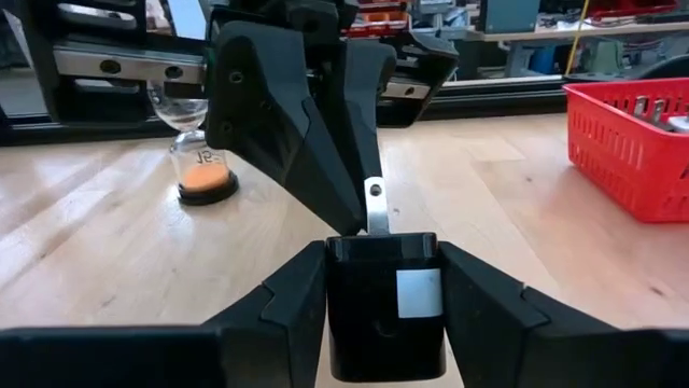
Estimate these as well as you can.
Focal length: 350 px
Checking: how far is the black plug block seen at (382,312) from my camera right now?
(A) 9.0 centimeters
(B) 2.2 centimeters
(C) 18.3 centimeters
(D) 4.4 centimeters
(A)
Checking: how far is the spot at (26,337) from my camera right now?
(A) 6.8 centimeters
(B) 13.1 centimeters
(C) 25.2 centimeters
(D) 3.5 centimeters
(D)
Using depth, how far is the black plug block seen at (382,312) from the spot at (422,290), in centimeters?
1.2 centimeters
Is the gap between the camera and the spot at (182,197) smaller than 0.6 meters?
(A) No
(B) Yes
(B)
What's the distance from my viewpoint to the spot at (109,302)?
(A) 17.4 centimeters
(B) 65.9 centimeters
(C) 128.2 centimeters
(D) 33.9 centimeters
(A)
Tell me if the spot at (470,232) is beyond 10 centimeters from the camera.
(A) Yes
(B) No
(A)
